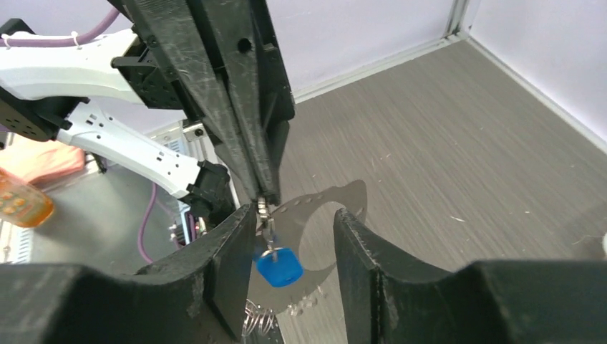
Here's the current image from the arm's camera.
Q1. Camera distance of the spot at (99, 124)? Measure in cm. A rough figure will do. Reply in plain English.
A1. It's about 44 cm away.

Q2. For this image, determine the depth of the spot at (374, 48). Measure in cm. A rough figure will do. Reply in plain English.
A2. I'd estimate 85 cm.

Q3. Give me the depth of the spot at (152, 160). Measure in cm. A rough figure will do. Reply in plain English.
A3. The depth is 48 cm.

Q4. Give the 3D distance separating the spot at (99, 124) and the spot at (152, 160). Measure in cm. A rough figure will do. Reply in plain English.
A4. About 9 cm apart.

Q5. In the actual world, the spot at (295, 160) is how far from the spot at (255, 198)? Measure in cm. A rough figure will do. Reply in plain English.
A5. 55 cm or so.

Q6. What's nearer the camera in this picture, the spot at (255, 198) or the spot at (295, 160)? Reply in plain English.
A6. The spot at (255, 198) is closer.

Q7. Depth estimate for the spot at (346, 130), please. Measure in cm. A rough figure will do. Reply in plain English.
A7. Roughly 72 cm.

